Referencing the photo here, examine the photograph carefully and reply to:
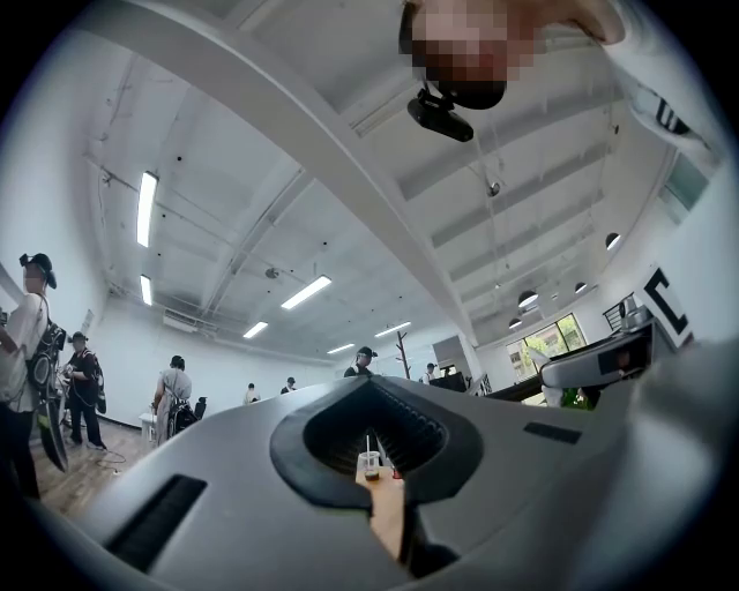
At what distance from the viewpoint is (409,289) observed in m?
4.967

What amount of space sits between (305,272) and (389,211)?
303.8cm

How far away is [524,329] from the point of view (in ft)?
18.185

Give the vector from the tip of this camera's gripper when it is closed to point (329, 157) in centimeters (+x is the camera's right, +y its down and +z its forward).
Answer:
(-21.5, -75.8, 65.1)

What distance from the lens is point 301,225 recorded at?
2.723m

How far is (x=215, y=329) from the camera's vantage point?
3995 millimetres

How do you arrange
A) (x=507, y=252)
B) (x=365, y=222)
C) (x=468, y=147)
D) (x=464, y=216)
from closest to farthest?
(x=365, y=222)
(x=468, y=147)
(x=464, y=216)
(x=507, y=252)

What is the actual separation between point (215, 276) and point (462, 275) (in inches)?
236.43

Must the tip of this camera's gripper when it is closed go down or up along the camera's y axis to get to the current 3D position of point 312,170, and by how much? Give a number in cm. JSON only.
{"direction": "up", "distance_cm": 71.5}

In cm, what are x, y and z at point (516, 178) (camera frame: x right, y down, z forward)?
(282.3, -220.9, 239.3)

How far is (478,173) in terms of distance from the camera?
2.303 m

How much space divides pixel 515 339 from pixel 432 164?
7.109m

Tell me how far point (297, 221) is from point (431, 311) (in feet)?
17.066

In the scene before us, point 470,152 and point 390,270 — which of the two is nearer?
point 470,152

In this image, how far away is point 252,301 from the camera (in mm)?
4194

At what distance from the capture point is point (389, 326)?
21.361 feet

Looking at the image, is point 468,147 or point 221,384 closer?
point 468,147

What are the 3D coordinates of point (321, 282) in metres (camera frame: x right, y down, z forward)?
(-0.762, -0.172, 2.706)

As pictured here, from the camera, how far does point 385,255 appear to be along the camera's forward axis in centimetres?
369.4

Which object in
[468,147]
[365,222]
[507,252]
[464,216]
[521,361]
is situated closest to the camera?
[365,222]

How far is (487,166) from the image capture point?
7.089 feet

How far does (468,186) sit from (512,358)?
22.708 ft

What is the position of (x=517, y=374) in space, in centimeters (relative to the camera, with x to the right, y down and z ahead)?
(593.8, 328.0, 537.8)

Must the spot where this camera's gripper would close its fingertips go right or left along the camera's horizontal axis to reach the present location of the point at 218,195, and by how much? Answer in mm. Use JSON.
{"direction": "left", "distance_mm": 2098}

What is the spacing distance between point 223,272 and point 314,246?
201.6cm

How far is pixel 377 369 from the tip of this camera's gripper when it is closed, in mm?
6836
